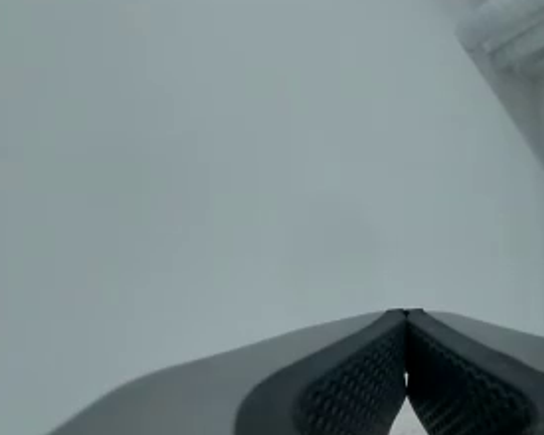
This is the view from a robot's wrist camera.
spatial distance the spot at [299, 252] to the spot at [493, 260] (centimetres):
62.6
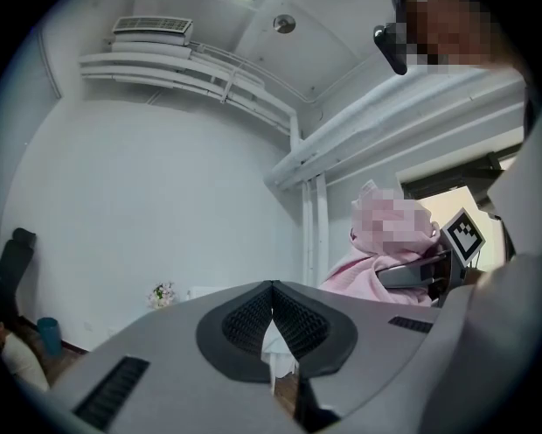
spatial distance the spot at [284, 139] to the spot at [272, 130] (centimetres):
22.6
